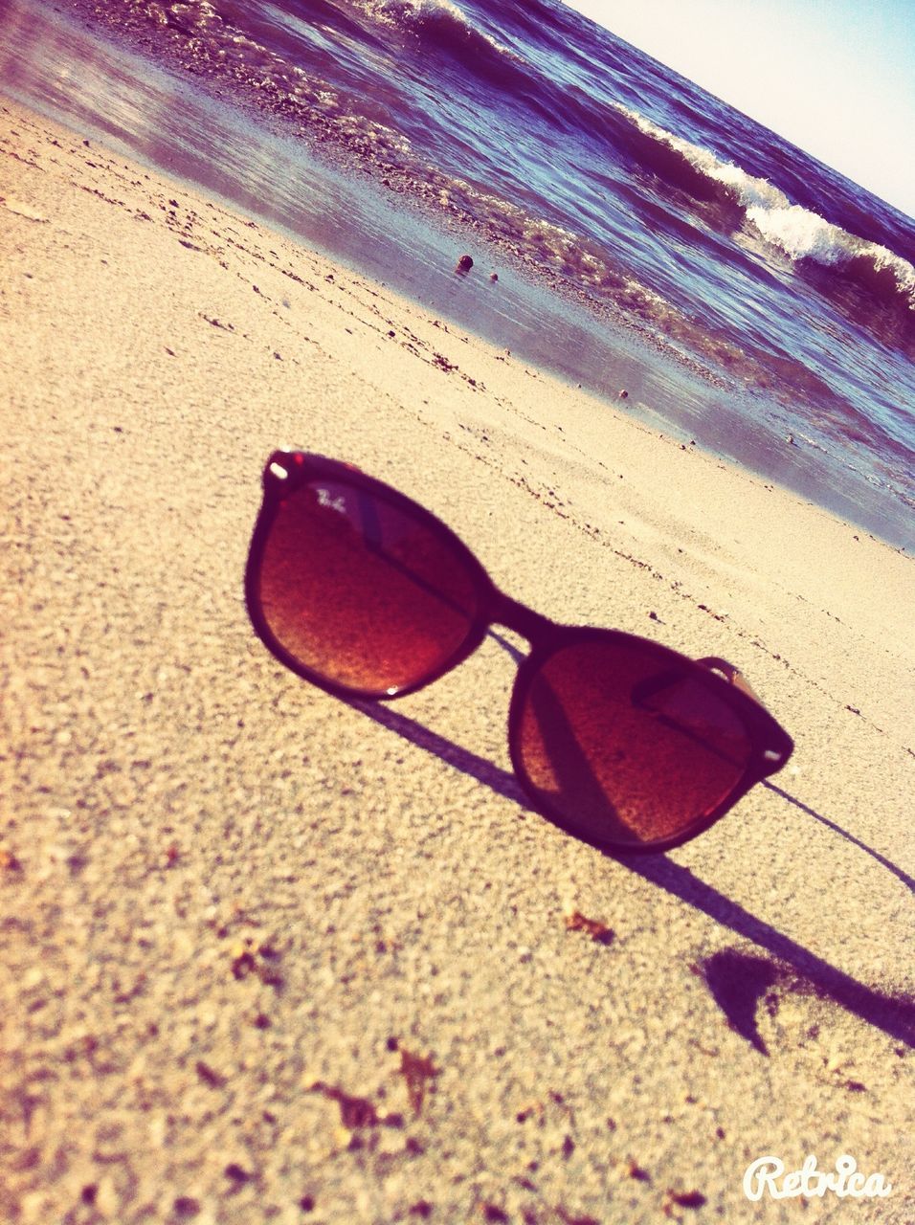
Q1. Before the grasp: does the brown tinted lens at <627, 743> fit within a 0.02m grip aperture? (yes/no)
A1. No.

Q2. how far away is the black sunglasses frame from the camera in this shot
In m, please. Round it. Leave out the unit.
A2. 0.22

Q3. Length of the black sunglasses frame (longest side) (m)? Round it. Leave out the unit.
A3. 0.13

